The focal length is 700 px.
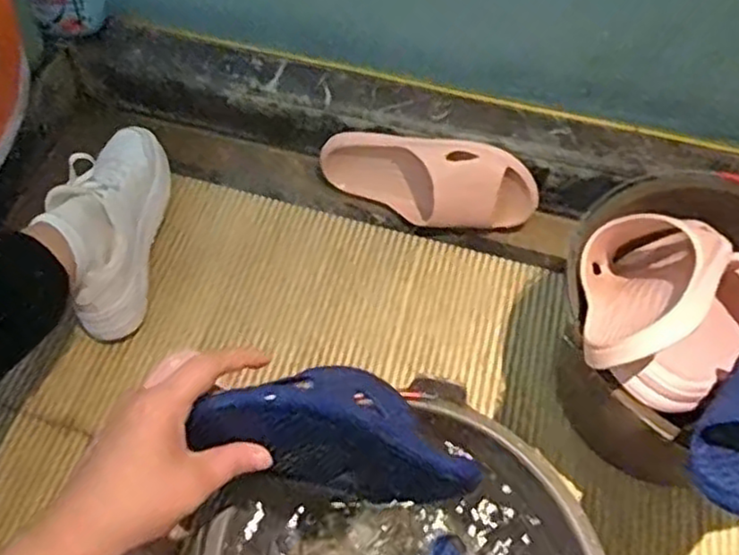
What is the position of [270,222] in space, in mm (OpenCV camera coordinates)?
(-123, -68, 855)

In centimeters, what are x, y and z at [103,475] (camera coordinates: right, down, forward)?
(-14.4, 10.7, 37.0)

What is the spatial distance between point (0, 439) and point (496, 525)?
1.606ft

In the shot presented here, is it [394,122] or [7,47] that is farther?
[394,122]

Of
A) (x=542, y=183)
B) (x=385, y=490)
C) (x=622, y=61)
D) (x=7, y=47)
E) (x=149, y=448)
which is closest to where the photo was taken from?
(x=149, y=448)

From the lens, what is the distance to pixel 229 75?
85.0cm

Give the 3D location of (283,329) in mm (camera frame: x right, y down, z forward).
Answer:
(-99, 59, 792)

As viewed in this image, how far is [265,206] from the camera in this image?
86.8 centimetres

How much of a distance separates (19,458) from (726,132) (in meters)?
0.845

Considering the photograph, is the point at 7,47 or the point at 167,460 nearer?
the point at 167,460

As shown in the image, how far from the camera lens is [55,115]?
0.872 metres

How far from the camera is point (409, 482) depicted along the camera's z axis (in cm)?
57.6

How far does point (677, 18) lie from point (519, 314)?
0.343 meters

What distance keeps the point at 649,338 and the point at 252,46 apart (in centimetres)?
60.1

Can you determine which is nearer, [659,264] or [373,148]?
[659,264]

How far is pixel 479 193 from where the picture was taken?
0.835 meters

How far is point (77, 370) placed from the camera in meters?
0.733

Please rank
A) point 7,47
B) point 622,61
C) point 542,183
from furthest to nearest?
point 542,183 > point 622,61 > point 7,47

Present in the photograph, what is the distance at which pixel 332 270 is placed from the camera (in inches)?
32.55

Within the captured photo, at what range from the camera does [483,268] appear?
0.850 metres

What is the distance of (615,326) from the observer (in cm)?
56.6

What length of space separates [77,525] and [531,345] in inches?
21.60

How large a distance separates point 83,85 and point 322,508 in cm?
64.6
